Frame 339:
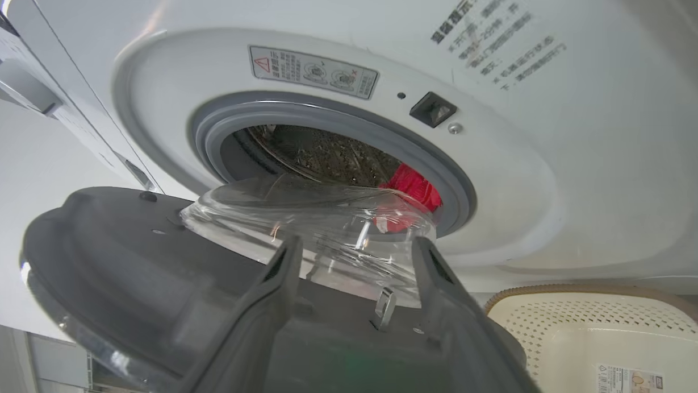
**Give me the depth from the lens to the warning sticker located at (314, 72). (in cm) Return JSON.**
{"result_cm": 16.9}

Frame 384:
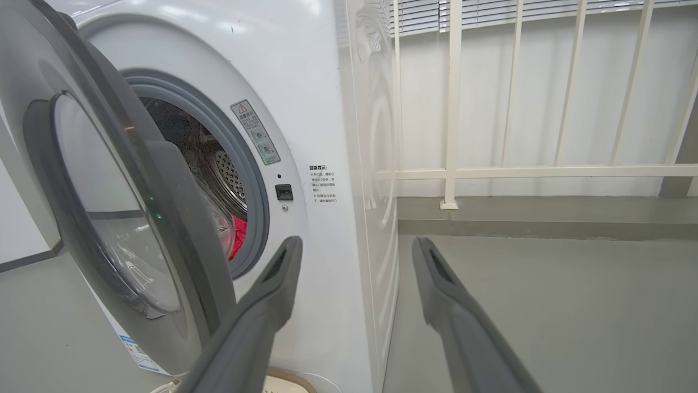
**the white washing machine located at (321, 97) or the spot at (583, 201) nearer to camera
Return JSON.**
{"result": "white washing machine located at (321, 97)"}

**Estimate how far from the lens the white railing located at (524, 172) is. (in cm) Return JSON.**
{"result_cm": 99.3}

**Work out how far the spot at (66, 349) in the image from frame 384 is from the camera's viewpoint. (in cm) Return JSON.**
{"result_cm": 71.4}

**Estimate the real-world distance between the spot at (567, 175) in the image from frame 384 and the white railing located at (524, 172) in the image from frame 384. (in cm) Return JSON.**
{"result_cm": 14.4}

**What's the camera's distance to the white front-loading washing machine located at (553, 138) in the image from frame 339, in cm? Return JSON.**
{"result_cm": 14.9}

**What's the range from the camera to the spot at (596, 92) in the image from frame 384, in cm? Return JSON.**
{"result_cm": 89.8}

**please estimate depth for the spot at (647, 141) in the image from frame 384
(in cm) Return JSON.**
{"result_cm": 90.0}

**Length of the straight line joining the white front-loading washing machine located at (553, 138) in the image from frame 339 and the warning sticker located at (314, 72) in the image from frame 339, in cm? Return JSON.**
{"result_cm": 14.1}

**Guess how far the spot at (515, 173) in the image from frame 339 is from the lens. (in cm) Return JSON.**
{"result_cm": 21.6}

